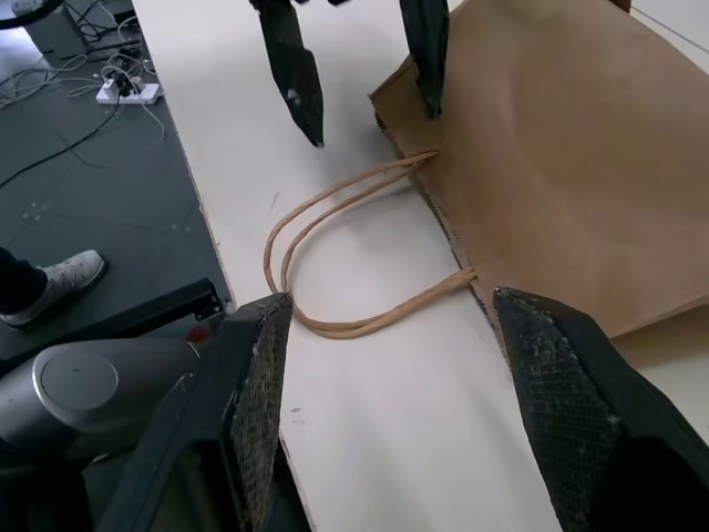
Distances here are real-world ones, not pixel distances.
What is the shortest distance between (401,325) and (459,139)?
0.345ft

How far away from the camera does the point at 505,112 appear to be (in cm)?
21.6

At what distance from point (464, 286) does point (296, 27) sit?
150 millimetres

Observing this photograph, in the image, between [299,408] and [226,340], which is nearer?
[226,340]

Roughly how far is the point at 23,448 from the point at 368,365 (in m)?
0.301

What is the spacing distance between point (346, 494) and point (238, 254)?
0.429 ft

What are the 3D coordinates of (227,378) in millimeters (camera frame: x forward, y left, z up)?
(66, 18, -17)

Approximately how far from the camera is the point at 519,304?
91mm

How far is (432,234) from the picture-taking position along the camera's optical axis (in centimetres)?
23.4

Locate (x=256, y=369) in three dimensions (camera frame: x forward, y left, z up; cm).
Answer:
(7.2, 1.5, -1.7)

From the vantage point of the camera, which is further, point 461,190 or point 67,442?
point 67,442

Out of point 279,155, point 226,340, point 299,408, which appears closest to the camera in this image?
point 226,340

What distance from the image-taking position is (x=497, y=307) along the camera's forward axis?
0.348 ft

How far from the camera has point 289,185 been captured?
0.859 ft

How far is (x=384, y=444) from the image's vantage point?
182 millimetres

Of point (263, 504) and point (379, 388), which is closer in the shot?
point (263, 504)

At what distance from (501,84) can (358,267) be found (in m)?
0.117

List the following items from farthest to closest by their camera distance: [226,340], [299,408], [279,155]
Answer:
[279,155] → [299,408] → [226,340]

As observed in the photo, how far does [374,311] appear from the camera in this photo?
21.4 centimetres

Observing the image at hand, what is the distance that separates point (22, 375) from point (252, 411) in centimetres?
36.0

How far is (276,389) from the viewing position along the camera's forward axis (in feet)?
0.277

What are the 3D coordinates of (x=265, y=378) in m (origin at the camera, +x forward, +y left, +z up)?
(0.076, 0.015, -0.020)

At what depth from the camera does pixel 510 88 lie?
0.216 m
